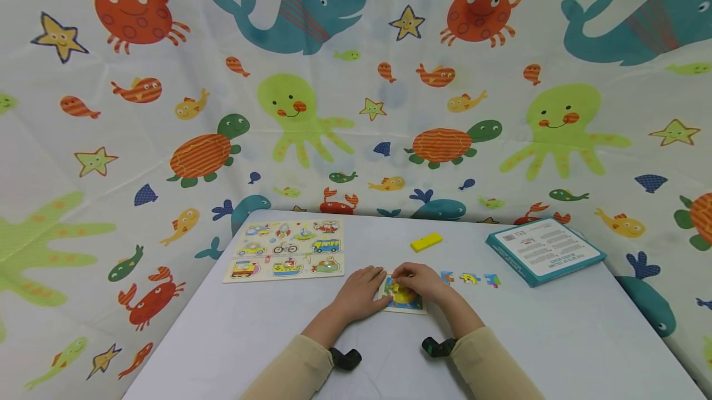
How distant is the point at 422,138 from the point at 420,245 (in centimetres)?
31.4

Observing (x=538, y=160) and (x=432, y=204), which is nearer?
(x=538, y=160)

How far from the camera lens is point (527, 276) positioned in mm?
626

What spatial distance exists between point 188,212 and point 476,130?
75.5cm

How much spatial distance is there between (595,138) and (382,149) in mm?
487

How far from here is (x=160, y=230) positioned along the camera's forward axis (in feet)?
1.972

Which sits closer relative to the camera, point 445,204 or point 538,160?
point 538,160

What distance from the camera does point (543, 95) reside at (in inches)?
22.31

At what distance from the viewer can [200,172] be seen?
647mm

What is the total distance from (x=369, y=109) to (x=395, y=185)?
0.864 feet

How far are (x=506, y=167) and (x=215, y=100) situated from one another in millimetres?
746

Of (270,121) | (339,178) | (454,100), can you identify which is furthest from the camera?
(339,178)

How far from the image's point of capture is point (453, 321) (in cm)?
49.9

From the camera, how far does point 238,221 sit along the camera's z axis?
81.2 cm

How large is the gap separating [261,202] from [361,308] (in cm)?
50.8

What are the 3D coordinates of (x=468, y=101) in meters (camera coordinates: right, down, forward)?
(0.243, -0.252, 0.596)

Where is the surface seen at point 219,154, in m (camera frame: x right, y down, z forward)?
(-0.368, -0.132, 0.672)

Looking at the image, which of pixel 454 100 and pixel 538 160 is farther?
pixel 538 160

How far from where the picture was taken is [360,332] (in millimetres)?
539

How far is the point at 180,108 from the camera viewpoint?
55.4 cm

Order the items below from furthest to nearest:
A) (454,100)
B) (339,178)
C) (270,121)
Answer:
(339,178) > (270,121) > (454,100)

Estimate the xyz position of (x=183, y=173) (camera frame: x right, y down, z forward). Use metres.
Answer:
(-0.422, -0.071, 0.614)

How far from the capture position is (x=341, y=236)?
756 mm
